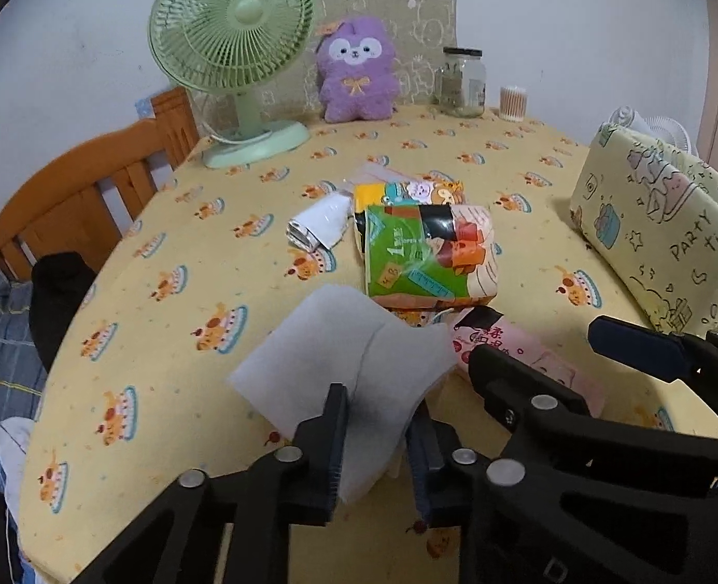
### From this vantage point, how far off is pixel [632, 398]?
Along the camera's viewing axis, pixel [632, 398] is 119mm out.

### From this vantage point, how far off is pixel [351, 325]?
Along the camera's viewing axis, pixel [351, 325] is 138mm out.

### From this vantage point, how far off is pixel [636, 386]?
Along the camera's viewing axis, pixel [636, 386] is 123mm out.

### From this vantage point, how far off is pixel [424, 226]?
Along the camera's viewing axis, pixel [424, 226] is 167mm out.

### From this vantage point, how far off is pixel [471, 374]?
Along the camera's viewing axis, pixel [471, 374] is 111mm out.

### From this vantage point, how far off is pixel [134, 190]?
Along the camera's viewing axis, pixel [134, 190] is 582mm out.

